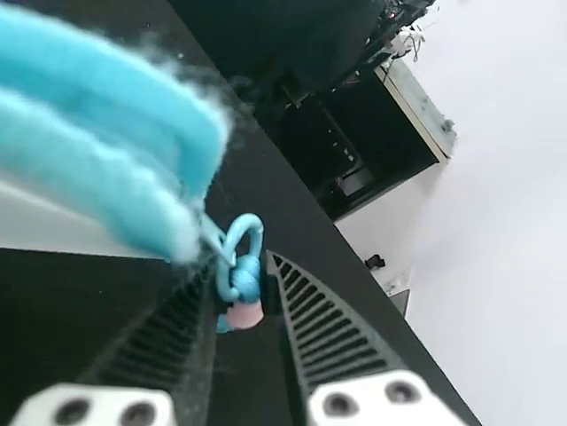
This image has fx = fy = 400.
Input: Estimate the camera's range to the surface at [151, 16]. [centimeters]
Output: 41.9
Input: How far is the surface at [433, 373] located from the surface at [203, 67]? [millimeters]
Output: 413
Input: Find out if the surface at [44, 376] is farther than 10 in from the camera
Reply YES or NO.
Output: NO
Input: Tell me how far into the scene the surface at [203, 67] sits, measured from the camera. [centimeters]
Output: 43.6
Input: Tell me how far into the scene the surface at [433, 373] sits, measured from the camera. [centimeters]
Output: 43.5
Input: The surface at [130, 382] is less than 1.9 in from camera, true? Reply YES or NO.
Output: NO
